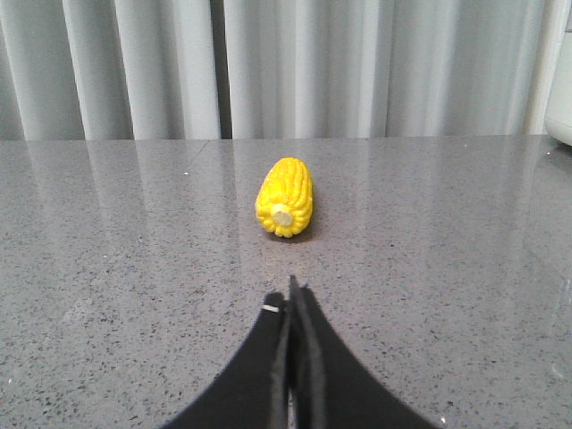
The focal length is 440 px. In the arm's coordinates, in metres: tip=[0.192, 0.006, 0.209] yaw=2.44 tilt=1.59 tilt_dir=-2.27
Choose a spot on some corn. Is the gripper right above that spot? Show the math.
Corn: at (284, 196)
Going straight down, the gripper lands: below the picture
Offset right in the picture ≈ -0.008 m
Offset up in the picture ≈ 0.262 m
Picture right, in the arm's axes = (cos(yaw), sin(yaw)) = (cos(2.44), sin(2.44)) = (-0.764, 0.645)
Picture up, in the arm's axes = (-sin(yaw), cos(yaw)) = (-0.645, -0.764)
Move = offset right × picture right + offset up × picture up = -0.008 × (-0.764, 0.645) + 0.262 × (-0.645, -0.764) = (-0.163, -0.205) m
Target = tip + move = (0.192, 0.006) + (-0.163, -0.205) = (0.029, -0.199) m
Distance to move = √((-0.163)² + (-0.205)²) = 0.262 m
Lined up (within 0.02 m)? 0.262 ≥ 0.02, so no
